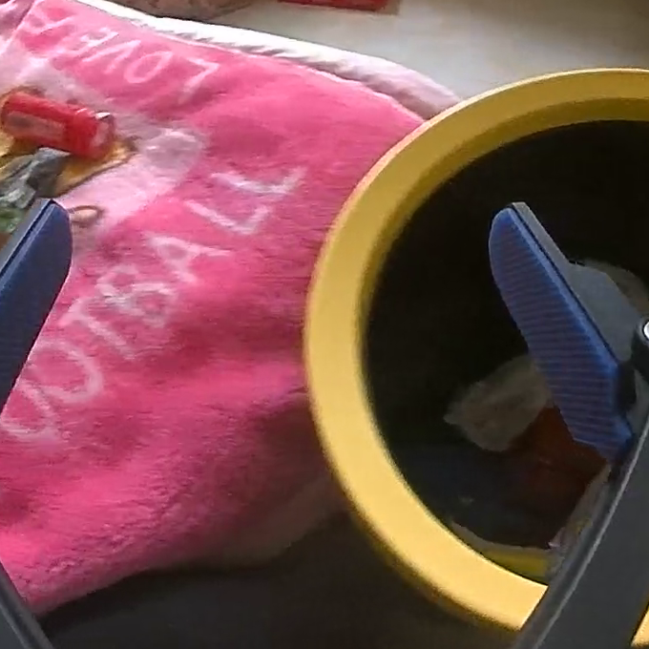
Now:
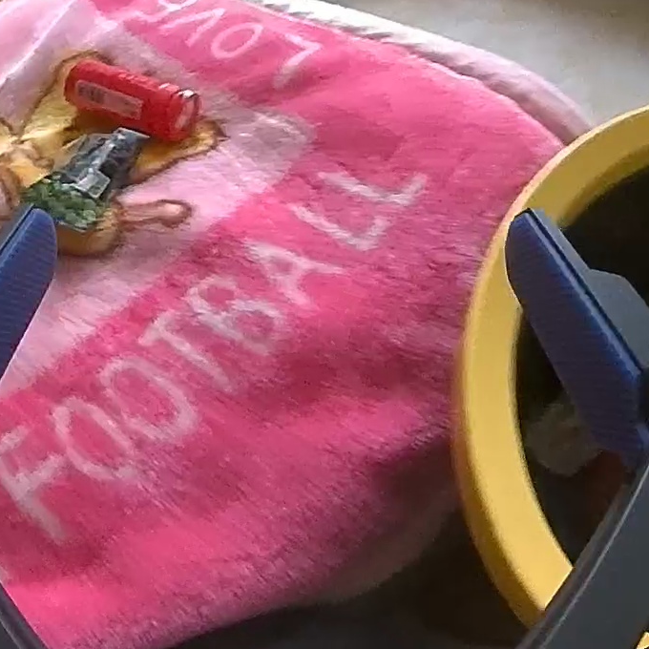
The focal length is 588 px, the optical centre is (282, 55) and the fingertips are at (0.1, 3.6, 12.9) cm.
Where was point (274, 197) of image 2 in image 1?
[174, 196]
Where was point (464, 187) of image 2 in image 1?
[339, 176]
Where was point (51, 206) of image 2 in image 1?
out of view
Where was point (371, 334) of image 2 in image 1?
[250, 305]
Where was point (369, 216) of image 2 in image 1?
[252, 206]
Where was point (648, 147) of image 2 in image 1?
[521, 118]
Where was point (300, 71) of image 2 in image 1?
[200, 88]
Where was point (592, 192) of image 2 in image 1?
[455, 163]
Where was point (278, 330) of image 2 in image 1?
[171, 305]
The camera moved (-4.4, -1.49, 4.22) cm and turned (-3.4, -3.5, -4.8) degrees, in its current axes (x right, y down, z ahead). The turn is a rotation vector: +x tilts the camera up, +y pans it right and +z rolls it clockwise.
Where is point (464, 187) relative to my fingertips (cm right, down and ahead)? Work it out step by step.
In image 1: (339, 176)
Lens distortion: too large to triangulate
Estimated depth: about 27.3 cm
Right of the camera: about 8.9 cm
Down from the camera: about 6.5 cm
Offset = (right, down, depth) - fingertips = (8.9, 6.5, 27.3) - (0.1, 3.6, 12.9) = (8.8, 2.9, 14.4) cm
Between the fingers? no
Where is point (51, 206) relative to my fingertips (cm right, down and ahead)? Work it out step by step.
In image 1: out of view, so can't triangulate
Estimated depth: about 28.0 cm
Right of the camera: about -12.0 cm
Down from the camera: about 7.8 cm
Offset = (right, down, depth) - fingertips = (-12.0, 7.8, 28.0) - (0.1, 3.6, 12.9) = (-12.1, 4.2, 15.1) cm
Between the fingers? no
